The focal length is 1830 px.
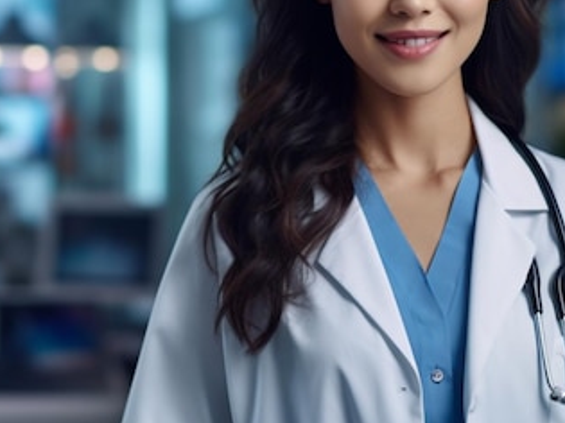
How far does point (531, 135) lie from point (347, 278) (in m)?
7.08

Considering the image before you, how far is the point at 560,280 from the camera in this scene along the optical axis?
5.14 feet

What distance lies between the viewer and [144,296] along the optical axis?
5.73m

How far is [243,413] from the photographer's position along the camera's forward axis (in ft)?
5.17

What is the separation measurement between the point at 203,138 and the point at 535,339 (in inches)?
350

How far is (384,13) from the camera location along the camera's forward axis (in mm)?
1526

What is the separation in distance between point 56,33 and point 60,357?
4.65m

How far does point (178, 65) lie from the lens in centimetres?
1058

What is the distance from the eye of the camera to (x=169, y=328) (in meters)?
1.64

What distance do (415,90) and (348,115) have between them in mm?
128

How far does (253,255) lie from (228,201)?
0.21 ft

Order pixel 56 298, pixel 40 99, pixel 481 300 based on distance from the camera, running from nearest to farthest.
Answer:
pixel 481 300, pixel 56 298, pixel 40 99

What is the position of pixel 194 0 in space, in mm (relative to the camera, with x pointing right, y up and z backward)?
(-505, 1211, -10473)

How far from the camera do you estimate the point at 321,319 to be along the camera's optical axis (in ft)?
5.08

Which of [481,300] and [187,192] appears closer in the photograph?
[481,300]

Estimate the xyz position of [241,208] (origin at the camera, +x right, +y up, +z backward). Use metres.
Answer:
(-0.04, 0.00, -1.61)

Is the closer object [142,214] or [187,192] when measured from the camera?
[142,214]

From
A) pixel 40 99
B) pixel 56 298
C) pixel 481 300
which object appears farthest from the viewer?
pixel 40 99

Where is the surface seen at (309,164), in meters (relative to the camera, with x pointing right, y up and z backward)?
(0.02, 0.04, -1.62)

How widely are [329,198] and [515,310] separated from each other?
0.19 m

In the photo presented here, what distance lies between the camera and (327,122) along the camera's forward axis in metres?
1.66

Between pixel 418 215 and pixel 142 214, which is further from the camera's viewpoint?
pixel 142 214

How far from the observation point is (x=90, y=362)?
539cm
